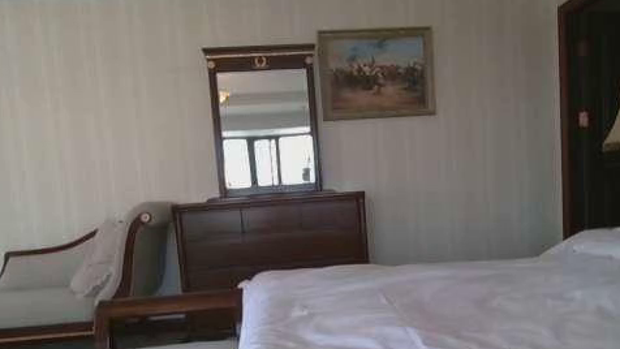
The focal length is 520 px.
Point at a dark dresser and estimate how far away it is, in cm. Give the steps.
Pixel: (231, 237)
Opposite edges: (178, 247), (367, 231)
Size in pixels = sqrt((367 - 178)^2 + (247 - 231)^2) = 190 px
Real size ≈ 113.5 cm
Distance from the camera = focal length * real size / size in pixels = 520 * 113.5 / 190 = 310.6 cm
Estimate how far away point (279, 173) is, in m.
3.515
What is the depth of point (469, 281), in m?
1.293
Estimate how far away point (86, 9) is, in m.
3.305
